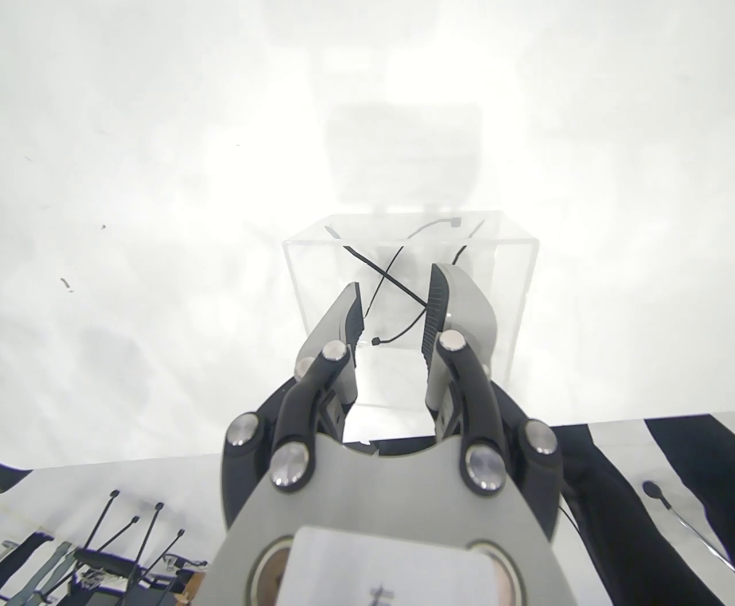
Q: From the viewpoint of this shot, is pixel <137, 519> under 1000 mm away? (Y/N)
A: N.
Q: Tell me the distance between the camera and pixel <341, 97>. Use mm. Leave out the unit.
A: 109
Q: how far away is pixel <200, 58> from the camera in this shot
Use mm. Leave out the unit.
A: 110
